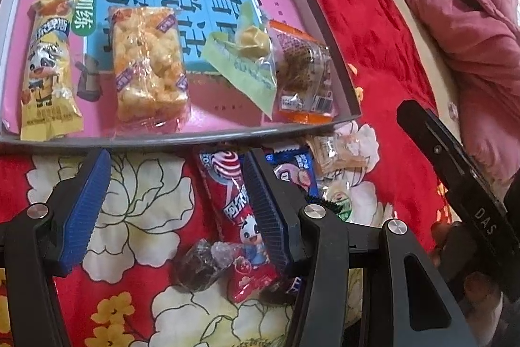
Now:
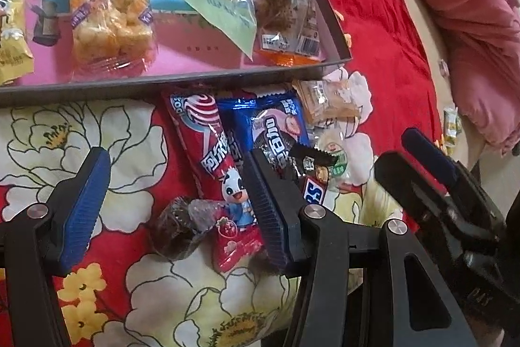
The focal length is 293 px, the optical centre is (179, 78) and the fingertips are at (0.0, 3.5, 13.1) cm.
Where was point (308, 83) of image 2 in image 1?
[321, 138]
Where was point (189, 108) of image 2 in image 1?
[215, 164]
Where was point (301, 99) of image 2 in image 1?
[313, 154]
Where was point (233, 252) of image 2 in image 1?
[246, 286]
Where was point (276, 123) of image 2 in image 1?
[289, 176]
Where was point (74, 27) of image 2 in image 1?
[118, 90]
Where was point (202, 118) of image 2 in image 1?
[227, 173]
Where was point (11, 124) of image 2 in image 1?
[58, 171]
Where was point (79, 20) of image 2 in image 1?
[123, 84]
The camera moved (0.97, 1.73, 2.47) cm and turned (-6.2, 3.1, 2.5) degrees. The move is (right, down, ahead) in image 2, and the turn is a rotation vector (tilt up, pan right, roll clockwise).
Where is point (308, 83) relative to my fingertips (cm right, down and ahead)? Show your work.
In image 1: (321, 138)
Lens distortion: too large to triangulate
Depth by eye: about 20.6 cm
Right of the camera: about 9.8 cm
Down from the camera: about 0.3 cm
From the fingertips = (right, down, depth) - fingertips = (9.8, 0.3, 20.6) - (0.0, 3.5, 13.1) = (9.8, -3.2, 7.5) cm
Would the fingertips close on that exact spot? no
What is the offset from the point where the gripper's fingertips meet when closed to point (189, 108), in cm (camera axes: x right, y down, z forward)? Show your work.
In image 1: (215, 164)
Lens distortion: too large to triangulate
Depth by eye: about 16.4 cm
Right of the camera = (x - centre x) * depth / focal length = (189 - 179) * 16.4 / 293 = 0.6 cm
Down from the camera = (y - centre y) * depth / focal length = (108 - 78) * 16.4 / 293 = 1.7 cm
From the fingertips = (right, down, depth) - fingertips = (0.6, 1.7, 16.4) - (0.0, 3.5, 13.1) = (0.6, -1.8, 3.3) cm
Would the fingertips close on that exact spot? no
